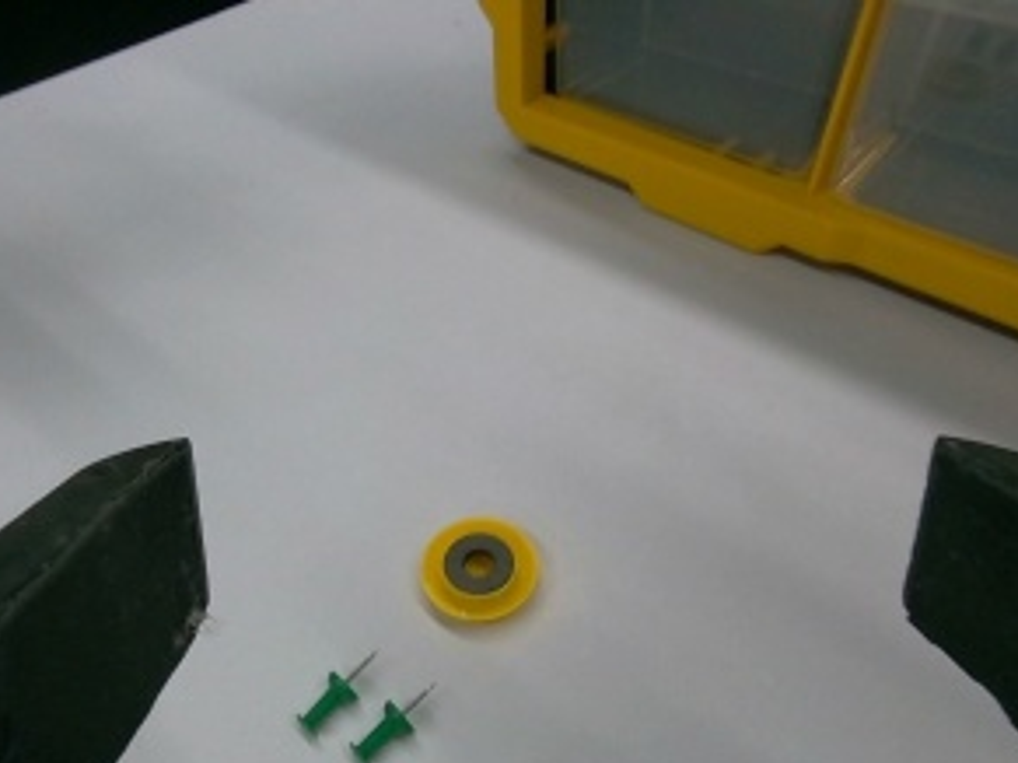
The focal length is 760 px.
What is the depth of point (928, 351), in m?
0.238
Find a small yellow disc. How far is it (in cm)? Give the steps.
Location: (477, 568)
Edge pixels: (421, 570), (536, 570)
Span in pixels = 536 - 421 = 115 px
Real span ≈ 2.9 cm
Depth = focal length * real span / span in pixels = 760 * 2.9 / 115 = 19.2 cm
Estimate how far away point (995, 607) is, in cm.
8.2
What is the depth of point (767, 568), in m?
0.190
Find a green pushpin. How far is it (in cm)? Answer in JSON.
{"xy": [341, 694], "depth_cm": 17.1}
